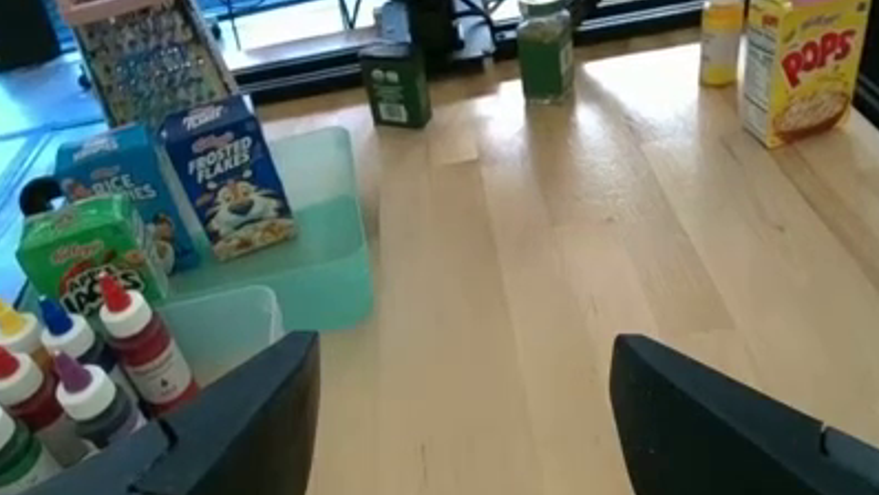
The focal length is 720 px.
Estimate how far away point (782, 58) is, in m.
0.544
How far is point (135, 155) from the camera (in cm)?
54.1
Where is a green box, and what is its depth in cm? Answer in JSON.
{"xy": [89, 239], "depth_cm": 46.6}
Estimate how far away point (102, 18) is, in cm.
62.3
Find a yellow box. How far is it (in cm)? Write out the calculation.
Location: (805, 12)
Edge pixels: (747, 53), (859, 65)
Size in pixels = sqrt((859 - 747)^2 + (65 - 53)^2) = 113 px
Real size ≈ 8.5 cm
Distance = focal length * real size / size in pixels = 720 * 8.5 / 113 = 54.2 cm
